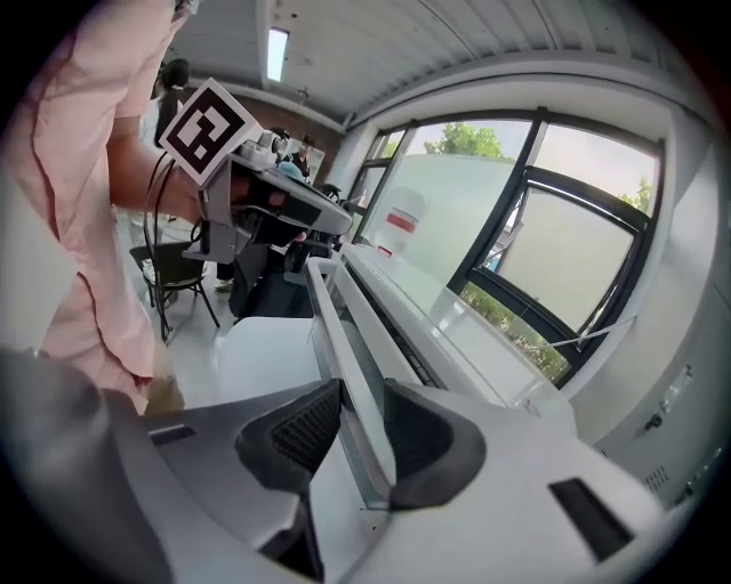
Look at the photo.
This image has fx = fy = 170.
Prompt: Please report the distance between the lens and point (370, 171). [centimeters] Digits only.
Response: 249.6

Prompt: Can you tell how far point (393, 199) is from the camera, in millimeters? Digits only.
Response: 1033

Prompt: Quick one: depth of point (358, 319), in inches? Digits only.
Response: 6.1

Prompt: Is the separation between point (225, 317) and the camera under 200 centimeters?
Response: yes

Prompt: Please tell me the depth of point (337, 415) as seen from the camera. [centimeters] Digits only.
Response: 9.6

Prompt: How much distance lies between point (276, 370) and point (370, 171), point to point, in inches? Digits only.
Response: 122.3

